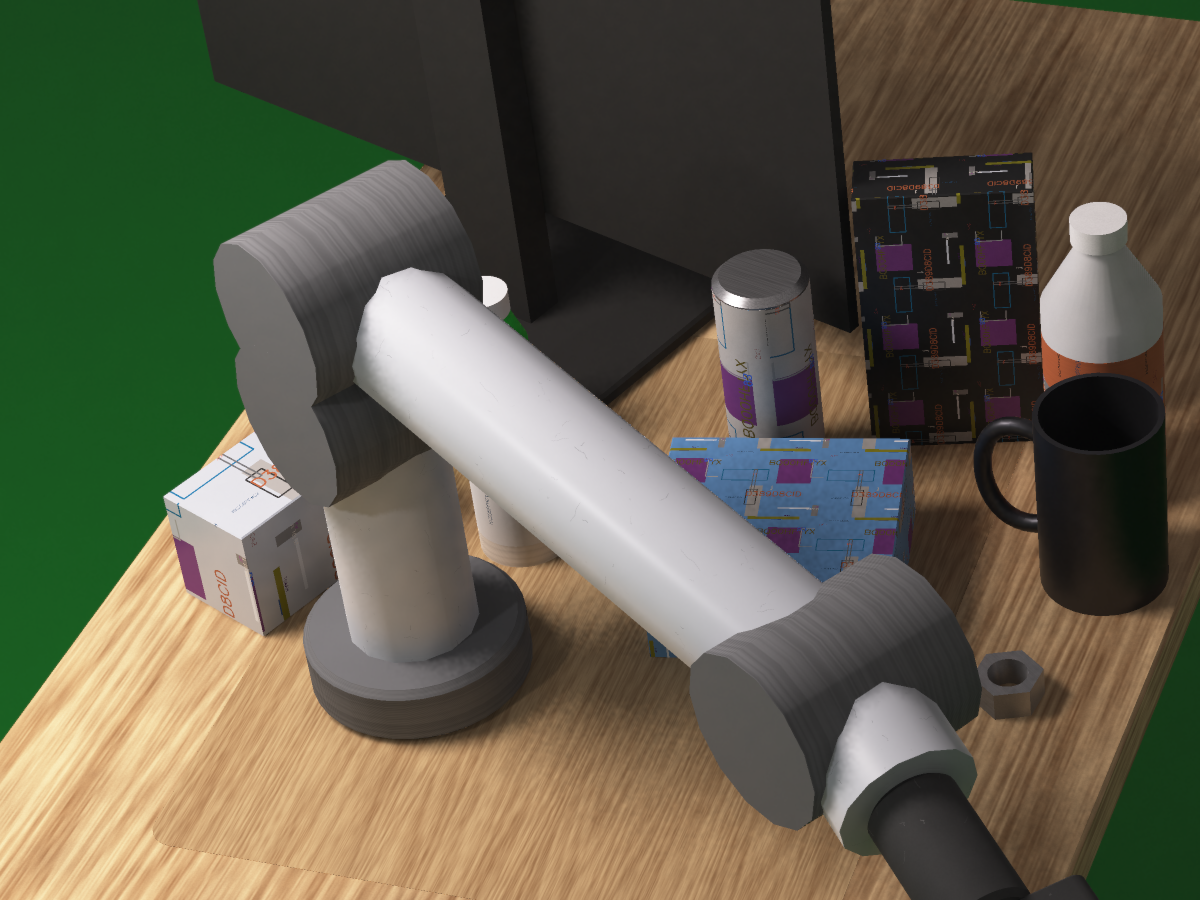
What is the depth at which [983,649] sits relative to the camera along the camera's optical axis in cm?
190.3

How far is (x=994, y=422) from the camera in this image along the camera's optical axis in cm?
190.4

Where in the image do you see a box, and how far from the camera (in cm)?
[948, 294], 197.2 cm

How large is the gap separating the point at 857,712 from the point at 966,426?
44.5cm

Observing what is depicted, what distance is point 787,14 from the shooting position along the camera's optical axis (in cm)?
189.6

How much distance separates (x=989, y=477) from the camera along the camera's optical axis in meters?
1.928

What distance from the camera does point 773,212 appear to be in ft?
6.537

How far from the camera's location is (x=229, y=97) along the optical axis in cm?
367.0

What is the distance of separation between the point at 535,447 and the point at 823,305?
0.356 m

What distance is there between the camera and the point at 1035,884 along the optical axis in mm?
1767

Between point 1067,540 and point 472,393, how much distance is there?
0.358 m

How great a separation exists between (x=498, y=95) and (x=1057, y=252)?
1.174ft

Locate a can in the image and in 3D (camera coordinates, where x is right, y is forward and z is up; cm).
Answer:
(767, 346), at (9.0, 195.5, 5.6)

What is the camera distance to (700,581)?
1.658 meters

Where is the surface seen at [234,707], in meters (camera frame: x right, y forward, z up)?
(-0.194, 1.935, -0.137)

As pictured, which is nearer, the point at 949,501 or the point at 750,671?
the point at 750,671

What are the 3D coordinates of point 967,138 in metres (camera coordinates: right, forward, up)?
(0.230, 2.273, 0.195)

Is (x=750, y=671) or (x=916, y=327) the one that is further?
(x=916, y=327)
